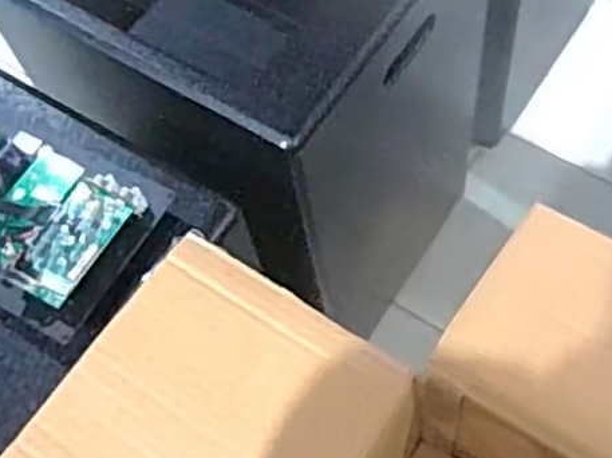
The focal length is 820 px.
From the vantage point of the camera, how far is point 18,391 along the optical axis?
25.54 inches

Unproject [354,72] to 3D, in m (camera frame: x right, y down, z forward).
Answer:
(0.046, -0.148, 0.766)

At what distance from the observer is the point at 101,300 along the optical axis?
0.656 m

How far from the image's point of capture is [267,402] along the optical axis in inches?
21.85

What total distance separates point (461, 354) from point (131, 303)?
0.753 feet

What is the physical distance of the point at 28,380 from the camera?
2.129 ft

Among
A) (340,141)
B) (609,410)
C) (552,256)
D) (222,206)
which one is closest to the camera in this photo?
(609,410)

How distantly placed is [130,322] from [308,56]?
31.2 cm

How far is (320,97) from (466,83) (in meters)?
0.416

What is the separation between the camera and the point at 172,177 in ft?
2.362

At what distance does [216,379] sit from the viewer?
22.17 inches

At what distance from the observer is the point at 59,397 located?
22.03 inches

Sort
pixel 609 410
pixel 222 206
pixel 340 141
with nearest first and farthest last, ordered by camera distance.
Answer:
pixel 609 410
pixel 222 206
pixel 340 141

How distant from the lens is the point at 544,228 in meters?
0.633

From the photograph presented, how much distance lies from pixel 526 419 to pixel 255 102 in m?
0.366

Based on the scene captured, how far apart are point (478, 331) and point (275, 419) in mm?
149

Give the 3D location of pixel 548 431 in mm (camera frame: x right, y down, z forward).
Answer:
(157, 130, 535)

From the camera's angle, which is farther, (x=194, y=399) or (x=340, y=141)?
(x=340, y=141)

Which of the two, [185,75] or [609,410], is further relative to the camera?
[185,75]

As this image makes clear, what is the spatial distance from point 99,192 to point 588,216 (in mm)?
1017

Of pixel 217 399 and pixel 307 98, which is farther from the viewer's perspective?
pixel 307 98

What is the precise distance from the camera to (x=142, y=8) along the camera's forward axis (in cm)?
92.1

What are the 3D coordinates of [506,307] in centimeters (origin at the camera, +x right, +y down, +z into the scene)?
(14.2, 5.5, 57.9)
